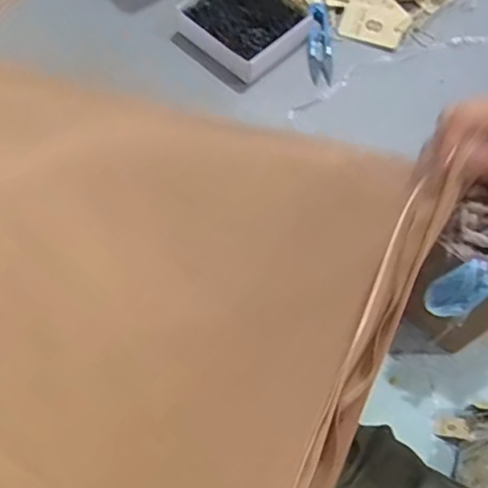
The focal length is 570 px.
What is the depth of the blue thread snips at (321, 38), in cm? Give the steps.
Opposite edges: (320, 1), (325, 85)
Actual size ~ 8.9 cm
Apparent size = sqrt((325 - 320)**2 + (85 - 1)**2) = 84 px
Depth = focal length * actual size / apparent size = 570 * 8.9 / 84 = 60.4 cm
